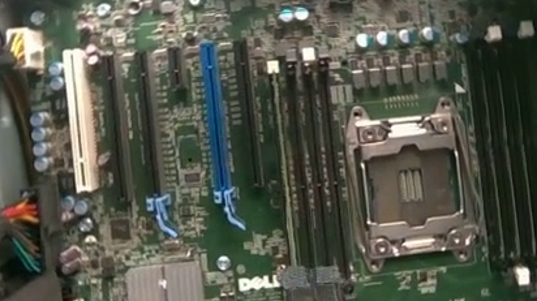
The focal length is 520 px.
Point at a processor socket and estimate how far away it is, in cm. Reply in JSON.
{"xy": [411, 198], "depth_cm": 31.9}
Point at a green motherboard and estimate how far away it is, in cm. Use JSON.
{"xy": [211, 198], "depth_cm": 32.0}
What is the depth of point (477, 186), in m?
0.322
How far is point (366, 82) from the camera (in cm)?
32.3
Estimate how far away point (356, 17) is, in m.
0.326
